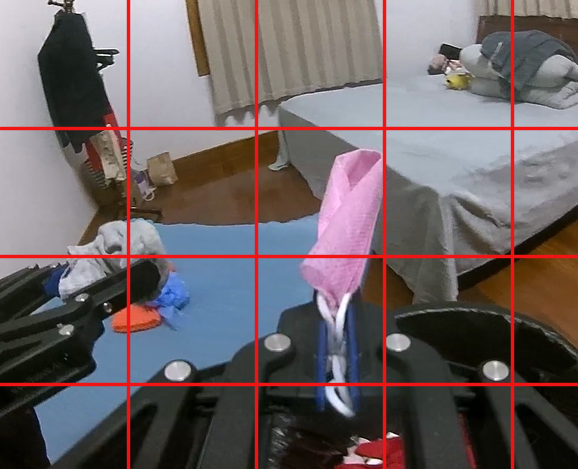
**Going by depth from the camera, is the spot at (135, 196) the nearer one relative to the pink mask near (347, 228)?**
No

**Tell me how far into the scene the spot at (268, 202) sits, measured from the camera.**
The camera is 6.2 ft from the spot at (268, 202).

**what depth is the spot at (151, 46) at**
Its depth is about 6.7 ft.

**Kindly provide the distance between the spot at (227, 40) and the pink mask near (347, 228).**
I get 8.4 ft.

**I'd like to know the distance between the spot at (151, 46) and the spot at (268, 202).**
5.4 ft

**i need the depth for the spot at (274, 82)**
It's about 7.9 ft away.

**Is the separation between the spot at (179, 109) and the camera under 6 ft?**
No

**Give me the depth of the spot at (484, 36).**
Maybe 6.8 ft.

